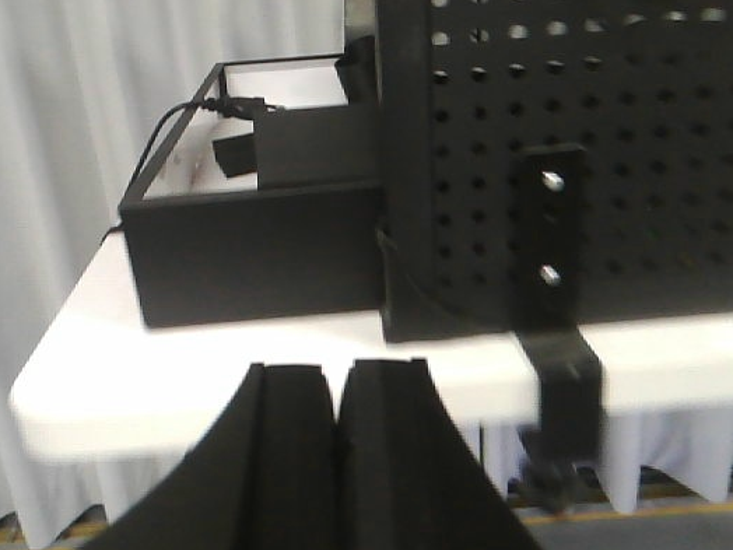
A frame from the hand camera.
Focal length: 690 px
Comparing how far pixel (88, 405) and pixel (210, 4) are from the camera, the nearer is pixel (88, 405).
Measured in 3D, the distance from pixel (230, 130) to pixel (459, 414) is 37.0 centimetres.
The distance from the camera to pixel (651, 458) is 136.9 centimetres.
The scene depth at pixel (550, 410) is 32.5 centimetres.
The distance between the camera and pixel (453, 263) comes out to 32.5 centimetres.
Pixel (230, 130) has a depth from the camera of 60.3 centimetres.
Pixel (459, 414) lies at roughly 33.4 centimetres from the camera.
